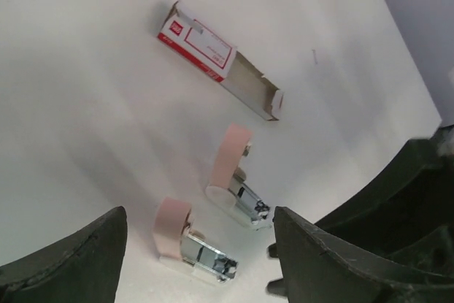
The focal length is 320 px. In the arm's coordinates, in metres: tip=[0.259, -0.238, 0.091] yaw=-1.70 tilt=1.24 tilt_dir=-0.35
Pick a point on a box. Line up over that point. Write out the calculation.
Box: at (187, 36)
Spot straight below the gripper: (181, 219)
Gap right in the picture ≈ 0.028 m
Gap up in the picture ≈ 0.162 m
Picture right, in the arm's axes = (cos(yaw), sin(yaw)) = (cos(-1.70), sin(-1.70)) = (-0.129, -0.992)
Picture up, in the arm's axes = (-sin(yaw), cos(yaw)) = (0.992, -0.129)
Move = gap right × picture right + gap up × picture up = 0.028 × (-0.129, -0.992) + 0.162 × (0.992, -0.129) = (0.157, -0.049) m
New position = tip + move = (0.259, -0.238) + (0.157, -0.049) = (0.416, -0.287) m
Length of the move = √(0.157² + (-0.049)²) = 0.164 m
Lined up before moving (within 0.02 m)? 0.164 ≥ 0.02, so no
